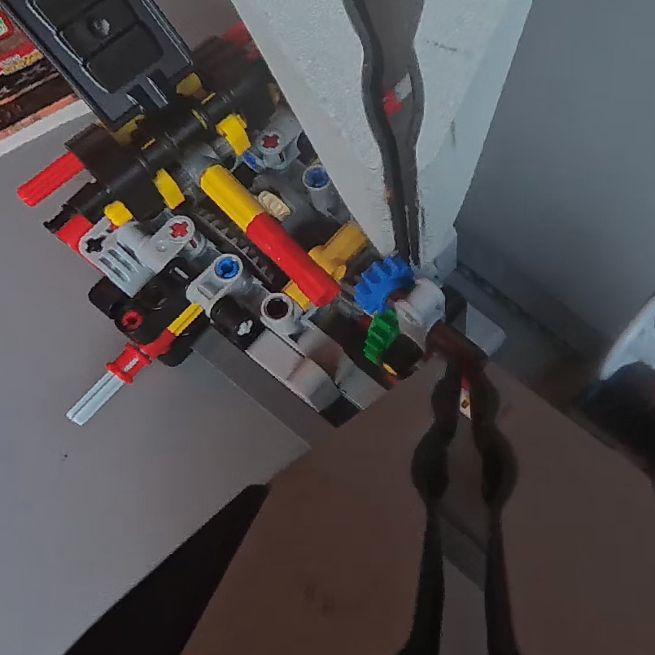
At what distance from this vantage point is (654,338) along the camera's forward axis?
12.3 centimetres

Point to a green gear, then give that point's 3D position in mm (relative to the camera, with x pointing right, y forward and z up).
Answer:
(382, 336), at (14, 150, -3)

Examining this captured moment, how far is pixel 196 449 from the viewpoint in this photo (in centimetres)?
18.3

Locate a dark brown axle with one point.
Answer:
(445,347)

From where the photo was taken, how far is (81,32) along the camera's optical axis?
0.500 ft

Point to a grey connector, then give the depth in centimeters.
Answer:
[421,302], 14.4 centimeters

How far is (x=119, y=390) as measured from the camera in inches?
7.70

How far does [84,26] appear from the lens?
15.2 centimetres

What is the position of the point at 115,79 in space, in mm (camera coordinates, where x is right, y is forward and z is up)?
(-39, 156, 48)

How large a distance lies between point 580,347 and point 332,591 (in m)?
0.123

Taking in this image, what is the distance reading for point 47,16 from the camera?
0.492 ft

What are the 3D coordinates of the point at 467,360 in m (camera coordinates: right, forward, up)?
(0.030, 0.130, -0.007)

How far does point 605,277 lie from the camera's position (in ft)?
0.590

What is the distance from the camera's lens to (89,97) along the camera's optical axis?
155mm
